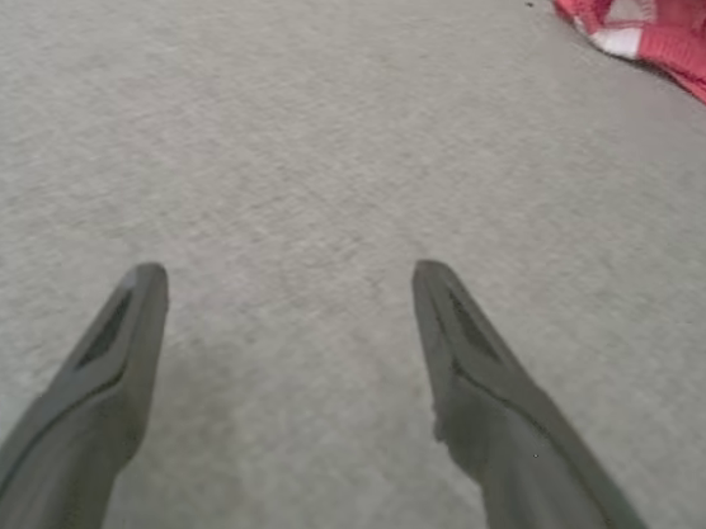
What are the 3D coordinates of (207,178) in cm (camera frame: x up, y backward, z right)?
(2.1, -14.5, -3.5)

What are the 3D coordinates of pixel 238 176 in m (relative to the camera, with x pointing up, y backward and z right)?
(0.021, -0.148, -0.028)

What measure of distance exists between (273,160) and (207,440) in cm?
7.9

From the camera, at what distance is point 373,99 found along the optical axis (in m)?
0.193

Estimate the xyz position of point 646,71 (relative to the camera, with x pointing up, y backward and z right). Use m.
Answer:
(0.082, -0.272, 0.124)

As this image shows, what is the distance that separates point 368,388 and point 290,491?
25 mm

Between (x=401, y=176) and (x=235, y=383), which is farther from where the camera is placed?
(x=401, y=176)

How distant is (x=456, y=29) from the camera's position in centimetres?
25.8

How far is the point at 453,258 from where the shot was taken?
14.7cm

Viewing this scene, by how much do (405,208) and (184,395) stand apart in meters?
0.076

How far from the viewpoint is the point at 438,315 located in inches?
3.75

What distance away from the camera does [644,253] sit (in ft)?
0.561

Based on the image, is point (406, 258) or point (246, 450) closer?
point (246, 450)

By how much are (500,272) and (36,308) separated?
0.329 feet

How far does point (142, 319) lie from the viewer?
9.0 centimetres

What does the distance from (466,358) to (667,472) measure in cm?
6.3

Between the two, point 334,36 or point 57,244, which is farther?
point 334,36

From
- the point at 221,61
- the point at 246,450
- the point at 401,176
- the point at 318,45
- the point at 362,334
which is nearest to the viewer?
the point at 246,450

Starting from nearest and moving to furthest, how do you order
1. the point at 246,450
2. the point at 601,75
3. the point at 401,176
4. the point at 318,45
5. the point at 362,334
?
the point at 246,450, the point at 362,334, the point at 401,176, the point at 318,45, the point at 601,75

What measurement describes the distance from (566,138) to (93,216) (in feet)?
0.488

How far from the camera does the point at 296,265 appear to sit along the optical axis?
0.132 meters

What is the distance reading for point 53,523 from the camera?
2.52 inches

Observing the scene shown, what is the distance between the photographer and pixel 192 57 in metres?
0.187
